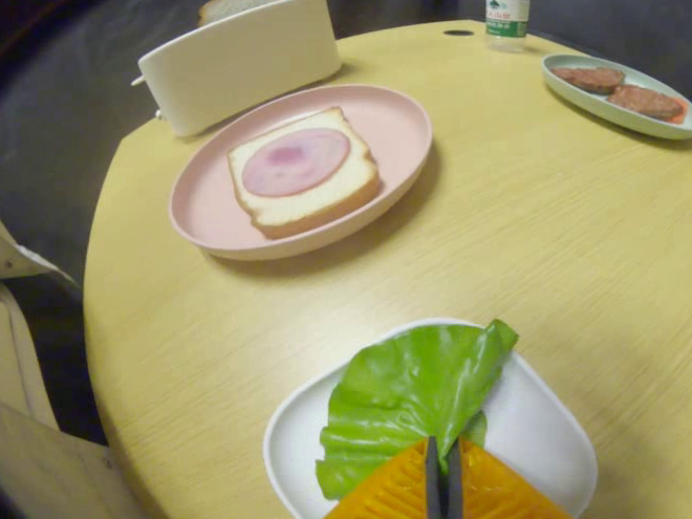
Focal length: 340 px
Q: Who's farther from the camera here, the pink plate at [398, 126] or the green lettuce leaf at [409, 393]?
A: pink plate
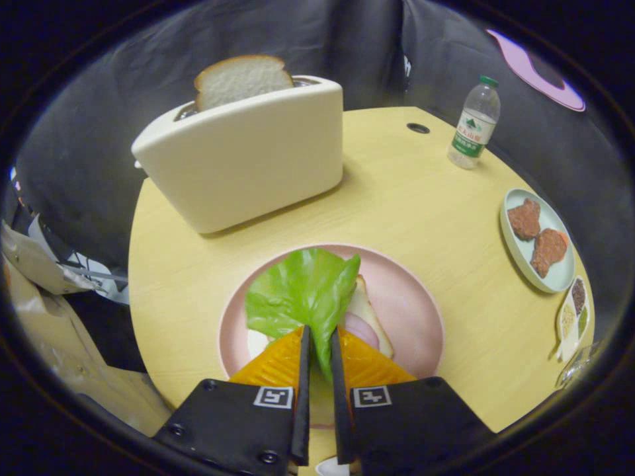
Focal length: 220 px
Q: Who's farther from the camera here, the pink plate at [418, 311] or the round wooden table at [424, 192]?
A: round wooden table
